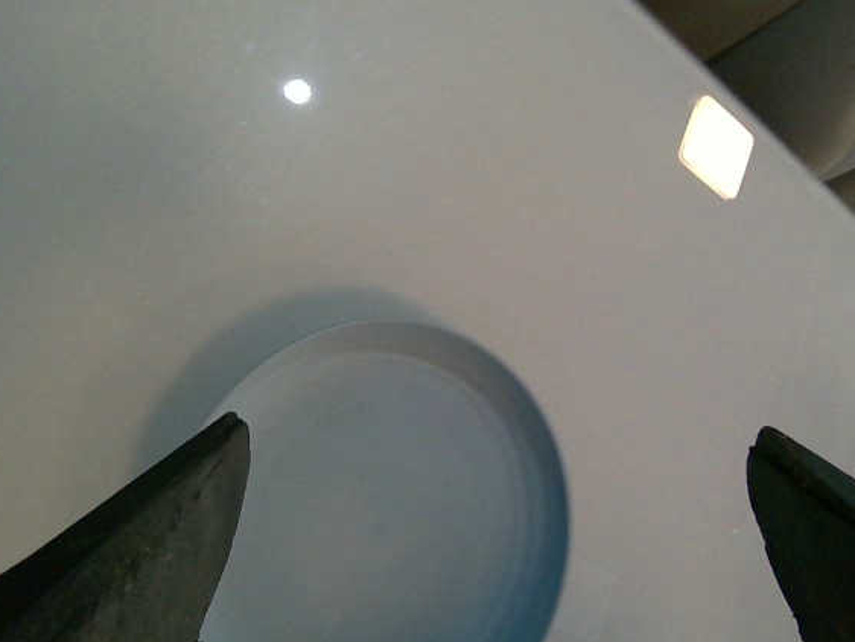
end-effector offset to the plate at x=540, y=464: Right: 1.7 in, down: 6.2 in and forward: 6.2 in
